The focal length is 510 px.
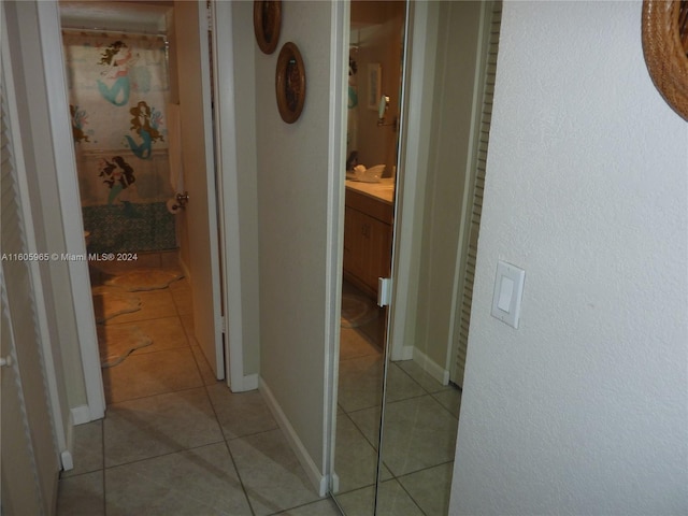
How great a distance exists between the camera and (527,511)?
915 millimetres

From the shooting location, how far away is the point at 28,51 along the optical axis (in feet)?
6.34

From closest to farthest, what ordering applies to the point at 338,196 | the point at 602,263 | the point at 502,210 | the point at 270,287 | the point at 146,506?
the point at 602,263 < the point at 502,210 < the point at 338,196 < the point at 146,506 < the point at 270,287

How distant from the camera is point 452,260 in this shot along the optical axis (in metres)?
1.33

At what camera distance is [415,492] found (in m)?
1.48

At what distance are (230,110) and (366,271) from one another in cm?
108

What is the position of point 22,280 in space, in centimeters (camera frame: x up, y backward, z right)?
(-7, -163, -103)

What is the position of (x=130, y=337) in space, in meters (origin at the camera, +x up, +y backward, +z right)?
(-0.49, -3.18, -1.33)

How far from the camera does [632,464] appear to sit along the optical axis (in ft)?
2.35

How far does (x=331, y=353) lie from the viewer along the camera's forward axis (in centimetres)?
175

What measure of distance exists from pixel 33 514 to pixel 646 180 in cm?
171

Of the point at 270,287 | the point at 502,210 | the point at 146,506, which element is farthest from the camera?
the point at 270,287

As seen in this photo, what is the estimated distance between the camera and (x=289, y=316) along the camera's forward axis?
208 centimetres

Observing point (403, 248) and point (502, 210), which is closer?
point (502, 210)

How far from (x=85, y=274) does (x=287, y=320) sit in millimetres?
911

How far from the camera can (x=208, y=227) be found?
249cm

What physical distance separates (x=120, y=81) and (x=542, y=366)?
4.36 metres

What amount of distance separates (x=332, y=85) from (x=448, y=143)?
1.44ft

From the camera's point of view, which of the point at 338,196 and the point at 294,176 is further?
the point at 294,176

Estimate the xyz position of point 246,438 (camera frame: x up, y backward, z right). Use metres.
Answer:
(-0.80, -2.28, -0.43)

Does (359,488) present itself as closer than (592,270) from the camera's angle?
No

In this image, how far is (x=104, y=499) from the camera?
1913 millimetres

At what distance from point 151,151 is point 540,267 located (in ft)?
14.1
